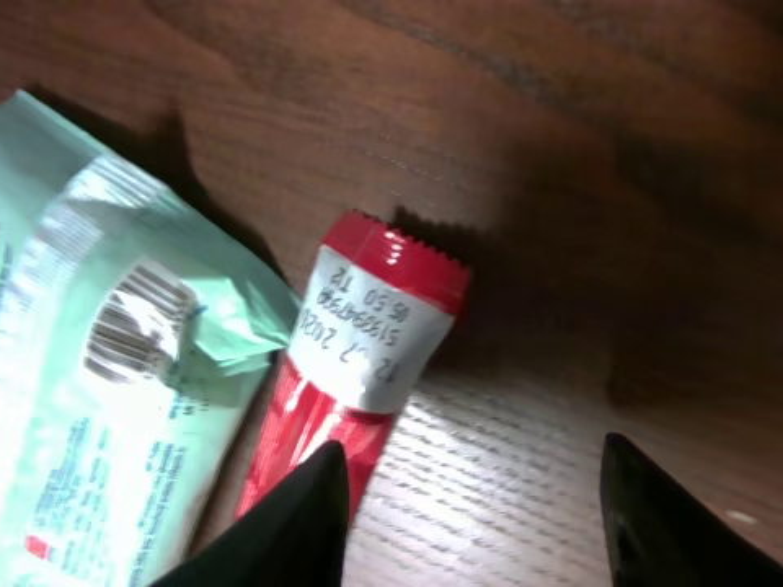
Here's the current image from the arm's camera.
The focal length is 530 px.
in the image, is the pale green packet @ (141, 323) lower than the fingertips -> No.
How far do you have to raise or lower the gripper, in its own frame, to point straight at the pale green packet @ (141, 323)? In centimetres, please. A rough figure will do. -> Up: 2 cm.
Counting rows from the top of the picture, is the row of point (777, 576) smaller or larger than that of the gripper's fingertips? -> Larger.
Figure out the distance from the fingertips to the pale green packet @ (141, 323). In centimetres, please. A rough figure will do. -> 7 cm.
